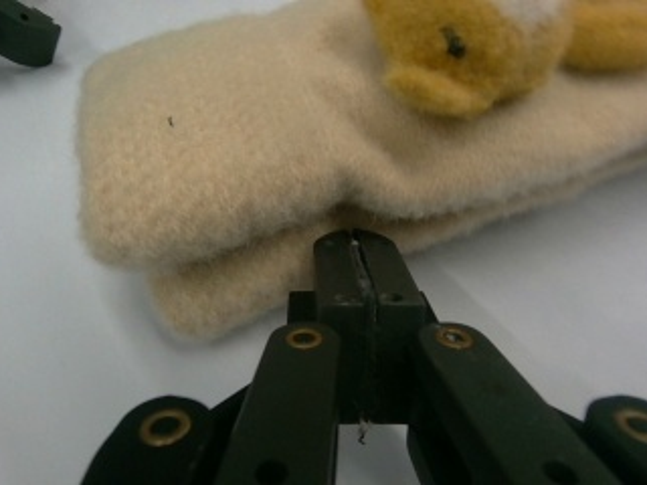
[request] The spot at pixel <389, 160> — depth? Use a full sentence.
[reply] The estimated depth of the spot at pixel <389, 160> from the camera is 103 mm.
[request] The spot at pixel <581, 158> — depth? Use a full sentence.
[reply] The estimated depth of the spot at pixel <581, 158> from the camera is 102 mm.
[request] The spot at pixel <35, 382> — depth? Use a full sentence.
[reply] The estimated depth of the spot at pixel <35, 382> from the camera is 112 mm.
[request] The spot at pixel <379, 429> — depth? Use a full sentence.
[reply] The estimated depth of the spot at pixel <379, 429> from the camera is 88 mm.
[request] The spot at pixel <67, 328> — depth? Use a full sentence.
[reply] The estimated depth of the spot at pixel <67, 328> from the camera is 119 mm.
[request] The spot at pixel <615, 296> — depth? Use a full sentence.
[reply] The estimated depth of the spot at pixel <615, 296> from the camera is 110 mm.
